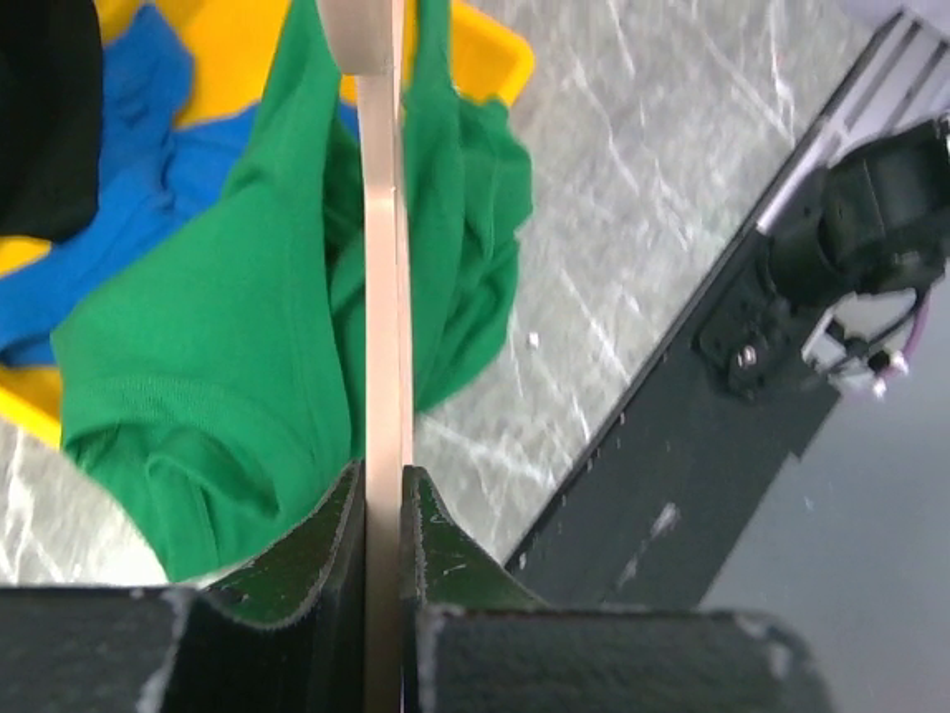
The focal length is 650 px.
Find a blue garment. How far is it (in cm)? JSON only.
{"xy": [164, 174], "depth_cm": 41.3}
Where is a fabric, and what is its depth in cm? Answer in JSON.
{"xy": [212, 364], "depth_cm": 33.5}
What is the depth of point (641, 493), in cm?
44.0
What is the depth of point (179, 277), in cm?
33.5
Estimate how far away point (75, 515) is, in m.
0.39
